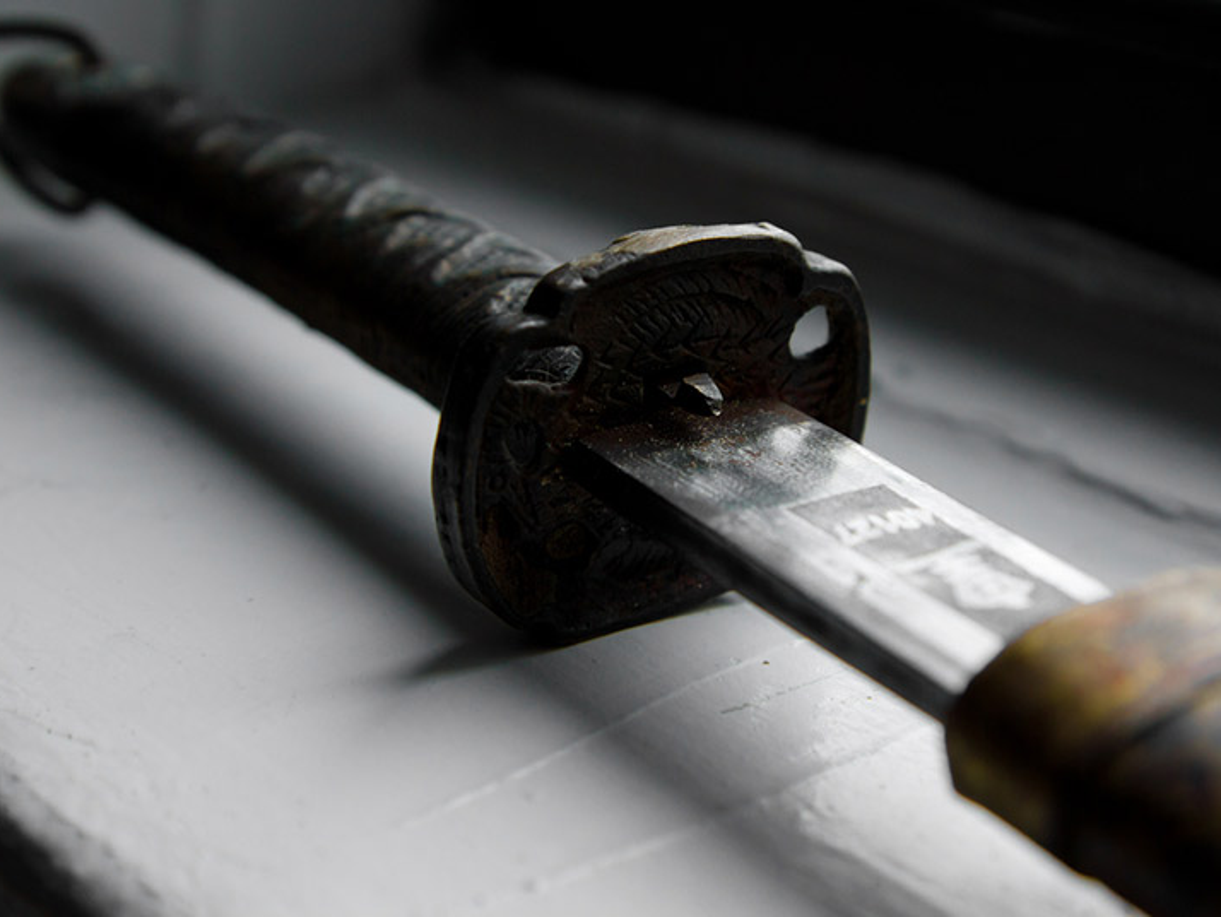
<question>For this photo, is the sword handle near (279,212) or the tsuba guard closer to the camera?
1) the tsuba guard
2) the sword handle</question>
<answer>1) the tsuba guard</answer>
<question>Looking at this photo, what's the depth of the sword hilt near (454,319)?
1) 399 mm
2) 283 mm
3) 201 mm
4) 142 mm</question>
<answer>1) 399 mm</answer>
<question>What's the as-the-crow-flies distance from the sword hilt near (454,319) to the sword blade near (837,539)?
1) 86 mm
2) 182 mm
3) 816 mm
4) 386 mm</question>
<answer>1) 86 mm</answer>
